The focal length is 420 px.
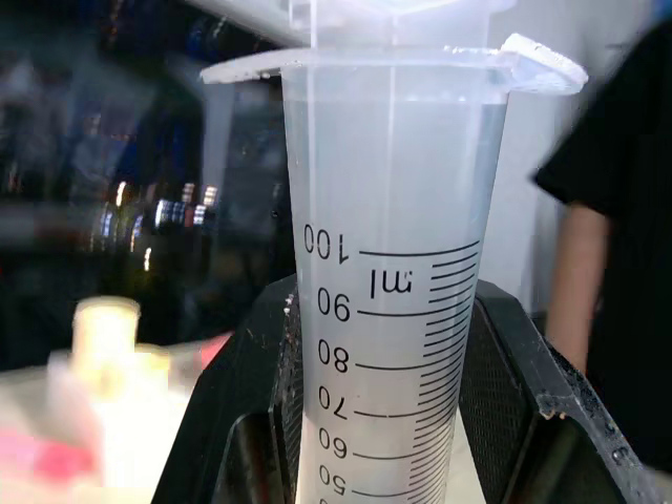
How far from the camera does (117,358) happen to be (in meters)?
0.401

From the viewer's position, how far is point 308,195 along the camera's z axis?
66mm

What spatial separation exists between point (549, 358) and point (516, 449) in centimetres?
1.5

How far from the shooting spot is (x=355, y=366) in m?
0.071

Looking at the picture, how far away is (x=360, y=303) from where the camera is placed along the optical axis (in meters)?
0.066

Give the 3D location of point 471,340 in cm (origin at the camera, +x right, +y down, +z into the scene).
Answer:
(2.6, 1.6, 7.8)

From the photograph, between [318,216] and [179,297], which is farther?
[179,297]

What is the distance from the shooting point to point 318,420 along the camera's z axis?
3.14 inches

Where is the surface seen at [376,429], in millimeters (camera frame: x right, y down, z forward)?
(7, 31, 74)

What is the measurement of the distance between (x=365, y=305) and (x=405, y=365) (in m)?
0.013

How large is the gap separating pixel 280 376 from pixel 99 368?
407 millimetres

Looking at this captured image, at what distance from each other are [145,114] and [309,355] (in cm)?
94.7

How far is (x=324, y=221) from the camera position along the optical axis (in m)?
0.065

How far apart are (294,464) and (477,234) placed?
0.163ft

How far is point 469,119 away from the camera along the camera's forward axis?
6.1cm

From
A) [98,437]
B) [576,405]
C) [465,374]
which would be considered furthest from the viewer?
[98,437]

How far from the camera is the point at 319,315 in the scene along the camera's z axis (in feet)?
0.235

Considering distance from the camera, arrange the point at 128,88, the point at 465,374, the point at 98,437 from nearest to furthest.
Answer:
the point at 465,374, the point at 98,437, the point at 128,88

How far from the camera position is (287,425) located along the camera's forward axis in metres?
0.064

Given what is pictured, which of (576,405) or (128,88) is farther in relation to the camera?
(128,88)

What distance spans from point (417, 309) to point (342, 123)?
3.1 centimetres

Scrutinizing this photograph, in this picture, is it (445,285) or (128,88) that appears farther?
(128,88)

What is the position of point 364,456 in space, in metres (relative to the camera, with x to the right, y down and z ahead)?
(0.005, 0.037, 0.076)
